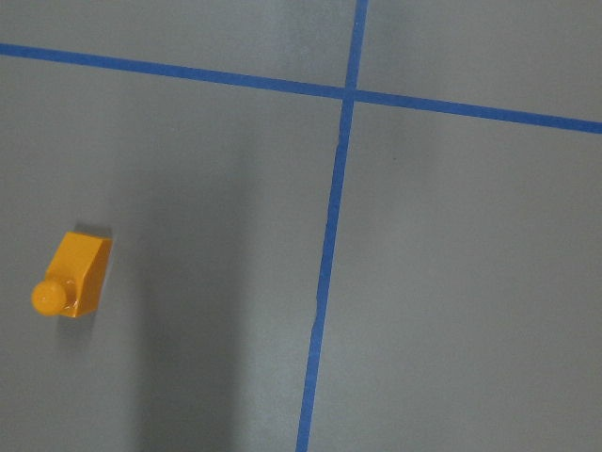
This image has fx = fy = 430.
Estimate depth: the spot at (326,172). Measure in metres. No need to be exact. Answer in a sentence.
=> The distance from the camera to the spot at (326,172) is 0.38 m.
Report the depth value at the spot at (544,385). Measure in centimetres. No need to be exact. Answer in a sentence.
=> The spot at (544,385) appears at a camera distance of 38 cm.
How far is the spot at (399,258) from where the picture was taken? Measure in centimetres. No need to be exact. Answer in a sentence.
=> Measured from the camera, the spot at (399,258) is 38 cm away.
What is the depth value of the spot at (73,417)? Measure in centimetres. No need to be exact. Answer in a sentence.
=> The spot at (73,417) is at a depth of 38 cm.
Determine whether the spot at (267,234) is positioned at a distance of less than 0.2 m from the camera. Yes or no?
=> No.
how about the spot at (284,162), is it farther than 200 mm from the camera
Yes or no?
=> Yes.
